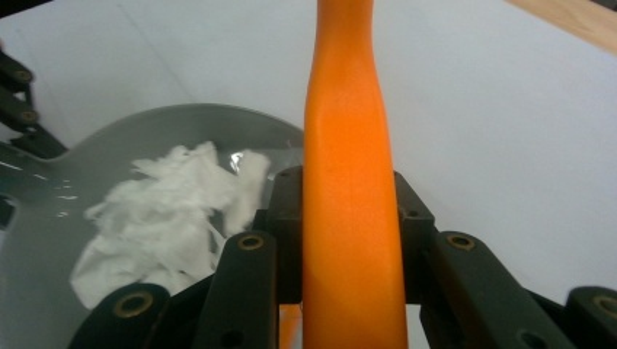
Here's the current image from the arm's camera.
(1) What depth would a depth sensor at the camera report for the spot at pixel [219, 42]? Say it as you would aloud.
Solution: Twenty-eight centimetres.
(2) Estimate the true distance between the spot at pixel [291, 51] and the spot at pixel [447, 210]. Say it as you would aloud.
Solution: Eighteen centimetres.
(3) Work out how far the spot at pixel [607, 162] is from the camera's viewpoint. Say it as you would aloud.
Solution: Twenty-two centimetres.
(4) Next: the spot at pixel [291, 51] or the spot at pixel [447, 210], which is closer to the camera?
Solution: The spot at pixel [447, 210].
